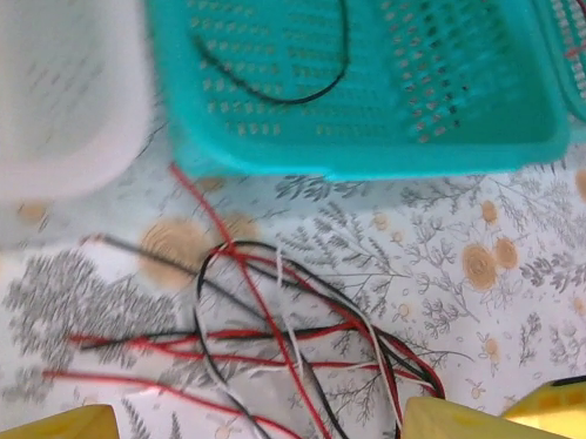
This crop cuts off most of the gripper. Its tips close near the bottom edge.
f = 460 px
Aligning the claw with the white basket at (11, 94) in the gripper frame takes 0.127 meters to the left and 0.045 meters up.
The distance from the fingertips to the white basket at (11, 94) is 0.223 meters.
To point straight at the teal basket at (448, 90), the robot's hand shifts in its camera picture up.
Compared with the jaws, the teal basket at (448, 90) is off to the right.
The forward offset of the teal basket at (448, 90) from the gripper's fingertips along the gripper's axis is 0.284 meters.
